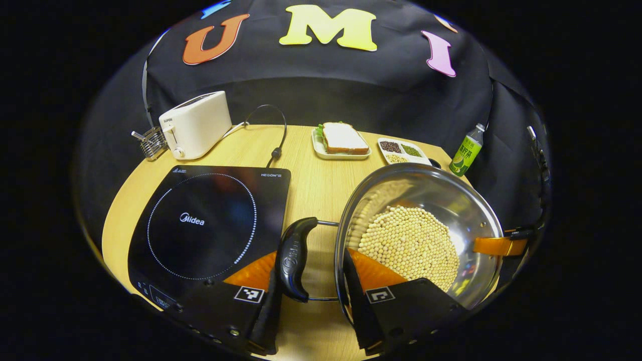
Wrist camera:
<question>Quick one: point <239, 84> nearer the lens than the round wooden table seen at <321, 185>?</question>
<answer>No</answer>
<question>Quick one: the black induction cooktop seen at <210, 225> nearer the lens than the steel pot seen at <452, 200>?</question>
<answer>Yes</answer>
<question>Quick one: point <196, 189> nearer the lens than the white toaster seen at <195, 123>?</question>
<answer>Yes</answer>
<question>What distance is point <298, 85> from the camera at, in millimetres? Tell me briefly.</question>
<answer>From the lens, point <298, 85> is about 443 mm away.</answer>
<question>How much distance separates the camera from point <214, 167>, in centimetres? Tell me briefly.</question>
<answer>From the lens, point <214, 167> is about 24.2 cm away.</answer>
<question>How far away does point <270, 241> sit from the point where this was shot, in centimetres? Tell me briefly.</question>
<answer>The z-distance from the camera to point <270, 241> is 15.9 cm.</answer>
